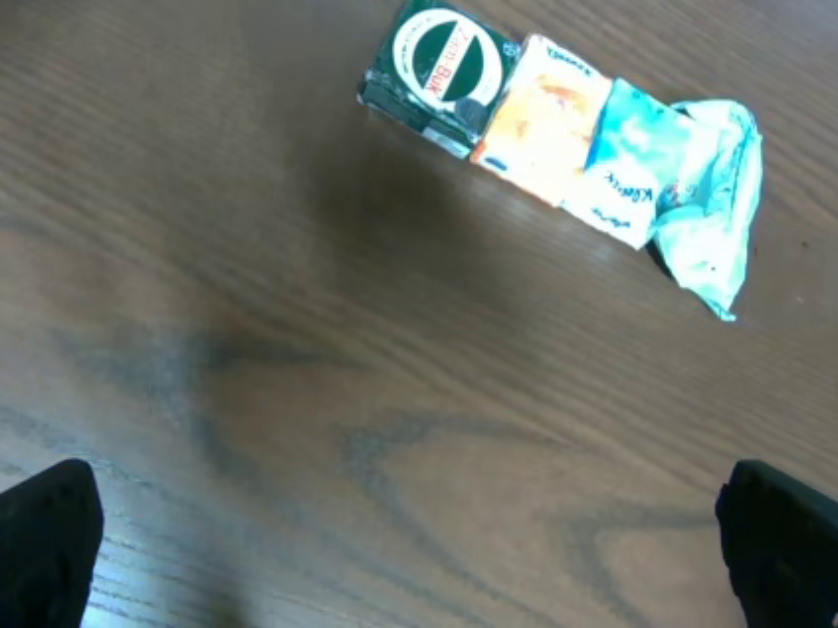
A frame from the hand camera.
width (the green pack at column 432, row 84): 0.06 meters.
range to the teal tissue packet at column 666, row 189: 0.32 meters.
distance from camera to the green pack at column 432, row 84: 0.30 meters.
